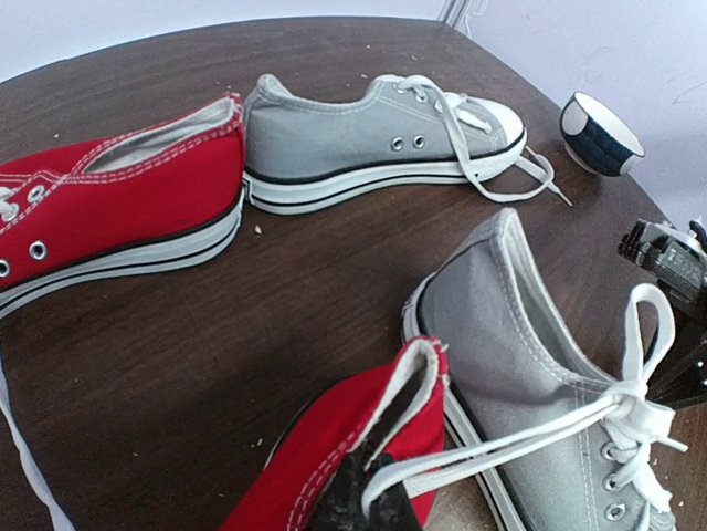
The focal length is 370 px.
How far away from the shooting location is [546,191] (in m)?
0.32

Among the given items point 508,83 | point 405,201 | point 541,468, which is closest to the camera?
point 541,468

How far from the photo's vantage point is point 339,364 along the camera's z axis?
174 mm

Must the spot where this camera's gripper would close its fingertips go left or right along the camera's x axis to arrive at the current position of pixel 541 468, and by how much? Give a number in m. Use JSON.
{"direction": "right", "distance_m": 0.072}

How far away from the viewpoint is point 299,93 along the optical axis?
0.29 meters

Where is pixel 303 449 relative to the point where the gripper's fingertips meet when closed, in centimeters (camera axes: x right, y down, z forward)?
(-1.9, -0.3, 0.6)

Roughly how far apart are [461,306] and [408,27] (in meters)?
0.50

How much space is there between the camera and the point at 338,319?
187mm

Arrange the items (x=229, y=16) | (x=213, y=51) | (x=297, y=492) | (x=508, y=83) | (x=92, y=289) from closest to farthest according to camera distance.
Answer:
(x=297, y=492) → (x=92, y=289) → (x=213, y=51) → (x=229, y=16) → (x=508, y=83)

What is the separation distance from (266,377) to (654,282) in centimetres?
38.0

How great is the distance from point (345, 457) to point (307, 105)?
15.5cm

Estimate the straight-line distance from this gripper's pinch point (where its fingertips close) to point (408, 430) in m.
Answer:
0.02

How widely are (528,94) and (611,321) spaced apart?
0.37 metres

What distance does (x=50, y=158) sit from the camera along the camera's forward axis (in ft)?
0.43

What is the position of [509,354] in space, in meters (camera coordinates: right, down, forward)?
(0.058, 0.031, 0.137)

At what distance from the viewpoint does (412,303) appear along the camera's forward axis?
0.616 feet

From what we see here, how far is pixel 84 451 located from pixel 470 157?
28.5 cm

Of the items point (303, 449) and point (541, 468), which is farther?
point (541, 468)

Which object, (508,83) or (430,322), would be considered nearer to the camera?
(430,322)

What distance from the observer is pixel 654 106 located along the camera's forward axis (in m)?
0.41

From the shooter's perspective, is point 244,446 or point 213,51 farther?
point 213,51

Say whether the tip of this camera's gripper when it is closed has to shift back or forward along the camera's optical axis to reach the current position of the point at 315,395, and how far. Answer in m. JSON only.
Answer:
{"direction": "forward", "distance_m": 0.069}

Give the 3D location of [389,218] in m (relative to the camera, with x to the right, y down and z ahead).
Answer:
(0.017, -0.037, 0.235)

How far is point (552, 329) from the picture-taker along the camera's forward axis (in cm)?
14.0

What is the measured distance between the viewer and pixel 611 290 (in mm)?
273

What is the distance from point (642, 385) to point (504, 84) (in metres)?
0.47

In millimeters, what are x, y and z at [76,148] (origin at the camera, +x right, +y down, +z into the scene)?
(-137, -61, 134)
